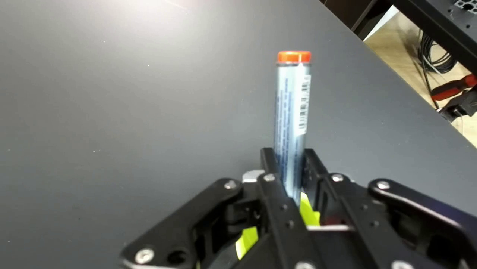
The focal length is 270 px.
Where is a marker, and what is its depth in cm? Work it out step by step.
Position in the image: (293, 81)
Edges: (275, 127), (306, 128)
Apparent size = √((306 − 275)² + (128 − 127)²) = 31 px
Actual size ≈ 1.8 cm
Distance = focal length × actual size ÷ apparent size = 270 × 1.8 ÷ 31 = 15.7 cm
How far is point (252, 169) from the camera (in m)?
0.344
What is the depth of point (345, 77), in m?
0.358
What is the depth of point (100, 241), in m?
0.334
